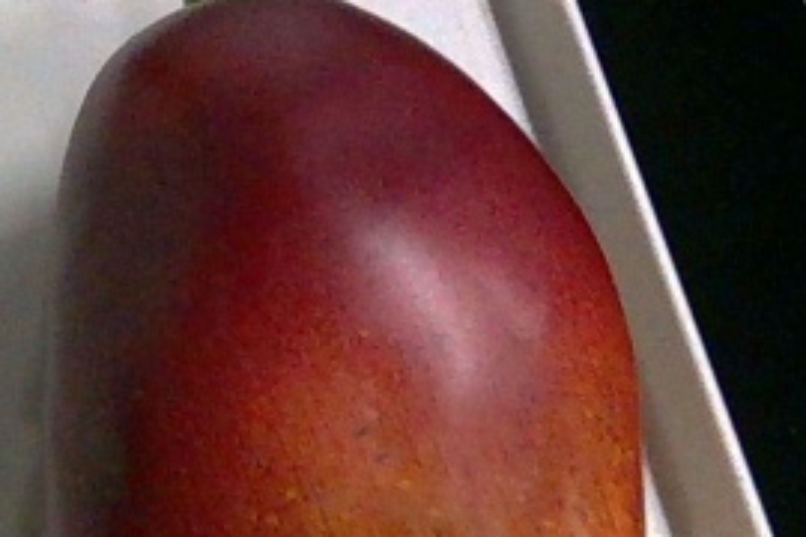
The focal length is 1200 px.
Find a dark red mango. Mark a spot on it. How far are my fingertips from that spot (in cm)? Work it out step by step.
Where the fingertips would meet: pixel (442, 391), depth ≈ 10.0 cm
Dark red mango: pixel (356, 425), depth ≈ 10.2 cm
Ahead = object depth − fingertip depth = 10.2 − 10.0 = 0.2 cm
Right of the fingertips ≈ -0.7 cm
Down from the fingertips ≈ 0.4 cm
Total distance = √(ahead² + right² + down²) = √(0.2² + (-0.7)² + 0.4²) = 0.8 cm
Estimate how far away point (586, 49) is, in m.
0.17
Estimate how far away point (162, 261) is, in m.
0.11
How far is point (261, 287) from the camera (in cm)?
10.7
